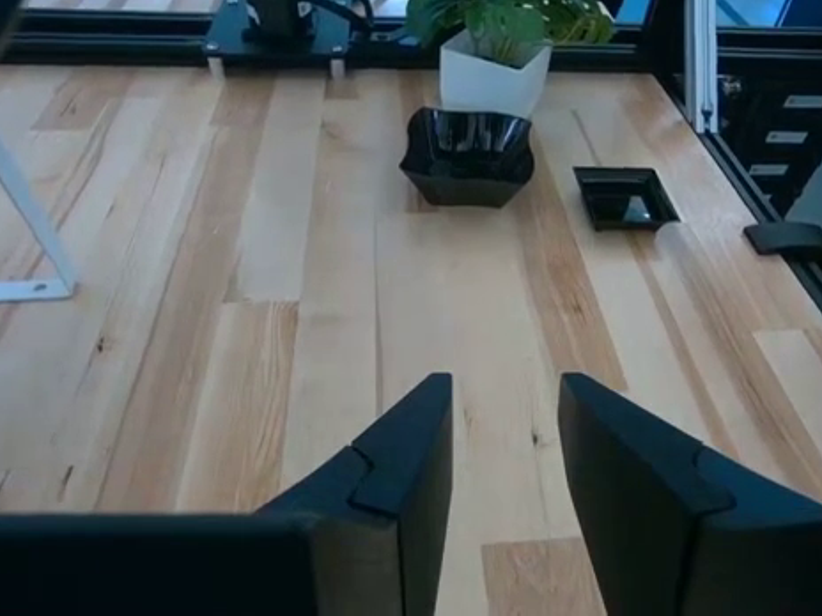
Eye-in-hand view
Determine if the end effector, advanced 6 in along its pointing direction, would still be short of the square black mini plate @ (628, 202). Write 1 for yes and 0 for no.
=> 1
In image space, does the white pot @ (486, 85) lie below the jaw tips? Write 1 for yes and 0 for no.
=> 0
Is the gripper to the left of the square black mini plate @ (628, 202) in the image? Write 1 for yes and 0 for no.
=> 1
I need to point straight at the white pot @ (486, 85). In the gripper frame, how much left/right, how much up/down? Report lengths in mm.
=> right: 10, up: 62
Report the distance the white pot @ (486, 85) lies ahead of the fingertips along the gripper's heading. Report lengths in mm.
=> 362
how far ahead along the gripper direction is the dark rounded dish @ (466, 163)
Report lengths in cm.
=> 32.7
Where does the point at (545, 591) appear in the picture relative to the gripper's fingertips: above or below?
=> below
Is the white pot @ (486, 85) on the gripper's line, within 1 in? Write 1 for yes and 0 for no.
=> 0
